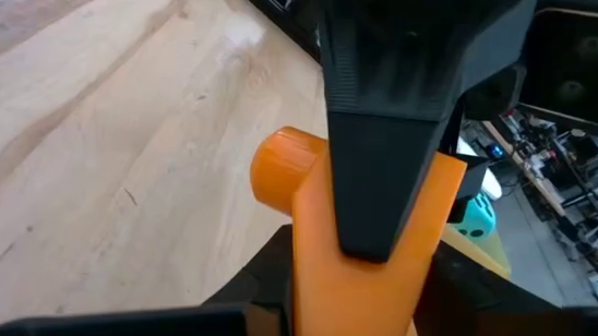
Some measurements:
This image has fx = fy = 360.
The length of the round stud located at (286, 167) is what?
Probably 2.4cm.
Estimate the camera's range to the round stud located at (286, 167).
Depth: 9.9cm.
